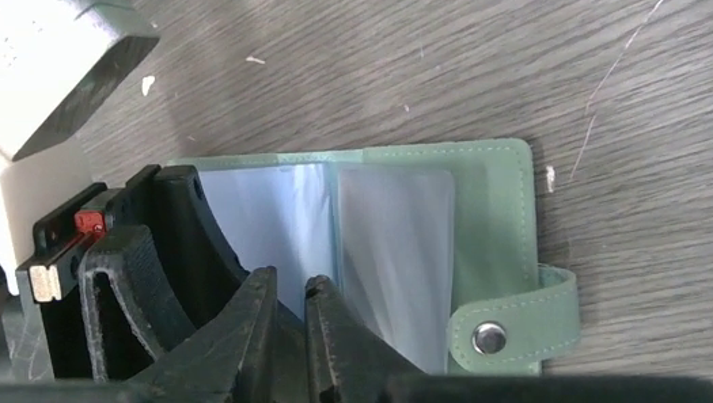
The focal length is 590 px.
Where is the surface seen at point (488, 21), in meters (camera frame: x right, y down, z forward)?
(0.042, -0.058, 0.195)

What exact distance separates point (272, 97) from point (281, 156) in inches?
0.97

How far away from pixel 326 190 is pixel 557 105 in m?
0.085

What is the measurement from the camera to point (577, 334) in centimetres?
18.0

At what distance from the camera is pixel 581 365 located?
0.631 ft

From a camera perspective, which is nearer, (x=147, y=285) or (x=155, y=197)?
(x=147, y=285)

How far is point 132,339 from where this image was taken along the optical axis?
0.131 m

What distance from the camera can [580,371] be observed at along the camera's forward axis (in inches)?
7.58

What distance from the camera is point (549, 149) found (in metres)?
0.190

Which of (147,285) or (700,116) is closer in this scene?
(147,285)

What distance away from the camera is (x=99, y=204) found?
0.515ft

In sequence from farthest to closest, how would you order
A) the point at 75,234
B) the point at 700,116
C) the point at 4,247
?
the point at 700,116, the point at 75,234, the point at 4,247

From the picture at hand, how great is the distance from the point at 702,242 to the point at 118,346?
159 mm

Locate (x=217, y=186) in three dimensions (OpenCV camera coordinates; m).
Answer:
(-0.057, -0.006, 0.239)

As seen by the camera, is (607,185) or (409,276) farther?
(409,276)

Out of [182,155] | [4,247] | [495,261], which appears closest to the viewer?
[4,247]

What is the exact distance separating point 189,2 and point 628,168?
0.186 m

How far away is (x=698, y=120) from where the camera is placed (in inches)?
6.74

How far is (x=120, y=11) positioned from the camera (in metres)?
0.138

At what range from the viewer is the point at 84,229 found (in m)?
0.150

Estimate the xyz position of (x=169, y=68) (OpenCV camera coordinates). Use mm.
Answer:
(-86, -61, 263)

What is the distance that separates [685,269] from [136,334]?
0.151m

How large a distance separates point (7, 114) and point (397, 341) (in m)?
0.147
